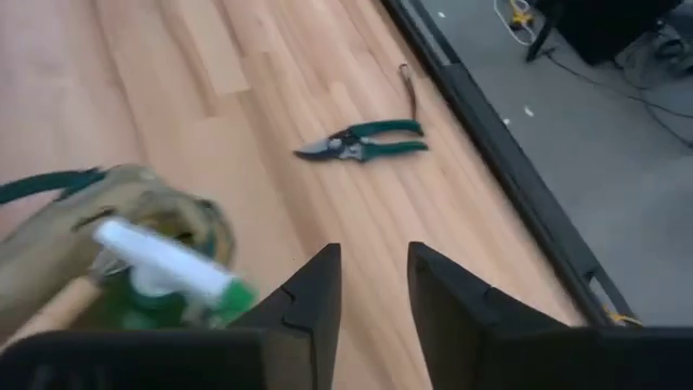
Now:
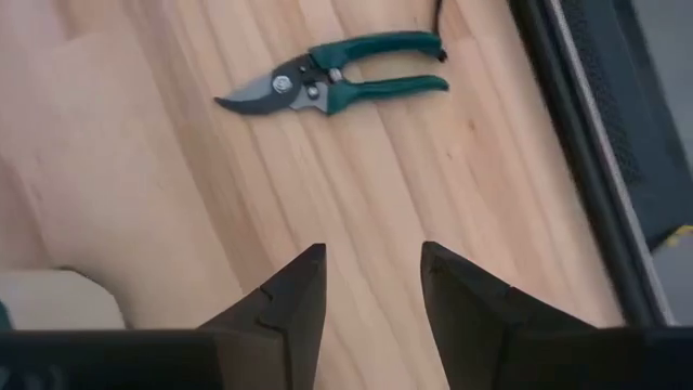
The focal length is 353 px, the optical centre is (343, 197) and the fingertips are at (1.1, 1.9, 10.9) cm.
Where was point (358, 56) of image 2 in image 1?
[375, 131]
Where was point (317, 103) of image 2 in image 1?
[355, 155]
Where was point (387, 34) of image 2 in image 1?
[389, 120]
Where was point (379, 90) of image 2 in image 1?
[391, 148]
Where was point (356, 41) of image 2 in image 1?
[373, 123]
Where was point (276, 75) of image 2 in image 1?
[330, 139]
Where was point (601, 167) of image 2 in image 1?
[527, 200]
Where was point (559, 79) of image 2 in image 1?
[491, 152]
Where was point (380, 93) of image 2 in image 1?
[391, 150]
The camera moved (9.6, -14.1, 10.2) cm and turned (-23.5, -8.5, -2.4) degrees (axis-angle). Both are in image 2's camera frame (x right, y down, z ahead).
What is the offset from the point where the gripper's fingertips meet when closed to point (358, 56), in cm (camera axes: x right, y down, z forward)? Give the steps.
In image 1: (375, 131)
Lens distortion: small
With the camera's turn undone = (375, 131) rotated by (23.5, 8.5, 2.4) degrees = (448, -44)
Parallax in y = -44 - 56 = -100 px
Pixels from centre = -44 - 197 = -241 px
Depth = (focal length * move down - pixels from centre * move ahead) / parallax = (353 * (-14.1) - (-241) * 10.2) / (-100) = (-4977.3 - (-2458.2)) / (-100) = -2519.1 / (-100) = 25.2 cm
Right of the camera = (x - centre x) * depth / focal length = (358 - 343) * 25.2 / 353 = 1.1 cm
Down from the camera = (y - centre y) * depth / focal length = (56 - 197) * 25.2 / 353 = -10.1 cm
From the fingertips = (right, down, depth) - fingertips = (1.1, -10.1, 25.2) - (1.1, 1.9, 10.9) = (0.0, -12.0, 14.3) cm
Is that point where the fingertips would close? no
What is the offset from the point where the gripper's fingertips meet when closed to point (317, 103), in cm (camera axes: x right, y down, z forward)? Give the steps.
In image 1: (355, 155)
Lens distortion: small
With the camera's turn undone = (355, 155) rotated by (23.5, 8.5, 2.4) degrees = (420, -10)
Parallax in y = -10 - 103 = -113 px
Pixels from centre = -10 - 197 = -207 px
Depth = (focal length * move down - pixels from centre * move ahead) / parallax = (353 * (-14.1) - (-207) * 10.2) / (-113) = (-4977.3 - (-2111.4)) / (-113) = -2865.9 / (-113) = 25.4 cm
Right of the camera = (x - centre x) * depth / focal length = (317 - 343) * 25.4 / 353 = -1.9 cm
Down from the camera = (y - centre y) * depth / focal length = (103 - 197) * 25.4 / 353 = -6.8 cm
From the fingertips = (right, down, depth) - fingertips = (-1.9, -6.8, 25.4) - (1.1, 1.9, 10.9) = (-3.0, -8.7, 14.5) cm
Is that point where the fingertips would close? no
